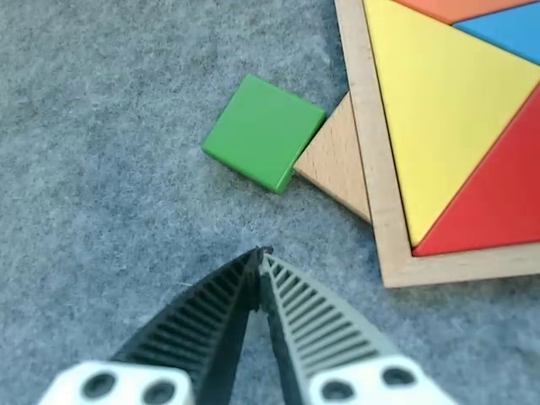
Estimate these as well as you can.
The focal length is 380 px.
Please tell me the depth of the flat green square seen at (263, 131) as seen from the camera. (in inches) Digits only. 5.7
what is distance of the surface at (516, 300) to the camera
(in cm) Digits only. 12.4
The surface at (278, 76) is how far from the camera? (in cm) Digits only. 15.9
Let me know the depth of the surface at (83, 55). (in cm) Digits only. 19.0
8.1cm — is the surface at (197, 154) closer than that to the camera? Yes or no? No
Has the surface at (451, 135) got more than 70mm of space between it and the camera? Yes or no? Yes
